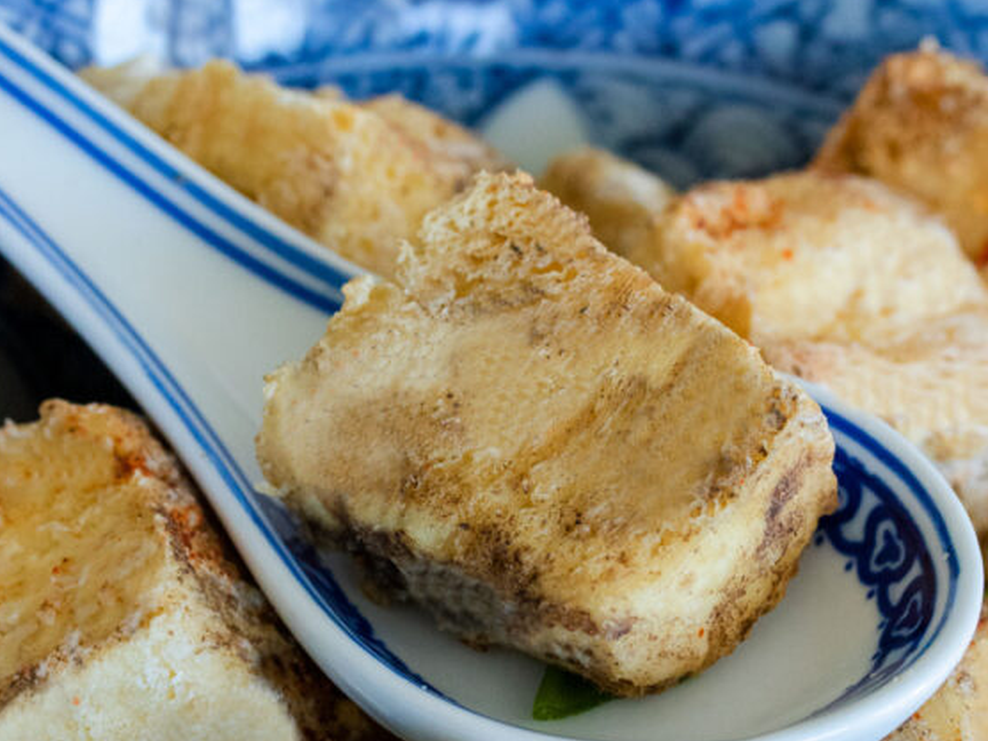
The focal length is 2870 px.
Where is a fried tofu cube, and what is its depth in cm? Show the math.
Position in the image: (553, 446)
Endpoints: (329, 333), (793, 567)
Size in pixels = √((793 - 329)² + (567 - 333)²) = 520 px
Physical size ≈ 3.4 cm
Depth = focal length · physical size / size in pixels = 2870 · 3.4 / 520 = 18.8 cm
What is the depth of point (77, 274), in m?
0.22
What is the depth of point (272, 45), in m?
0.25
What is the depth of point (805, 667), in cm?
19.2
